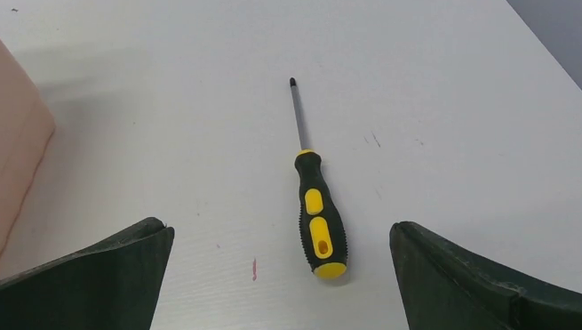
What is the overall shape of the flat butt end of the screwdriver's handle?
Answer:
round
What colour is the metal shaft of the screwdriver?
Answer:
grey
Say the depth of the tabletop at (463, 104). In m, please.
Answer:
0.330 m.
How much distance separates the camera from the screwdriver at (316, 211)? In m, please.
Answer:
0.255 m.
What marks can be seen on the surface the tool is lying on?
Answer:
small red and dark marks
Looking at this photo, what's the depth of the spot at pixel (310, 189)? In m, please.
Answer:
0.272 m.
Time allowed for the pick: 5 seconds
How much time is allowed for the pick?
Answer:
5 seconds
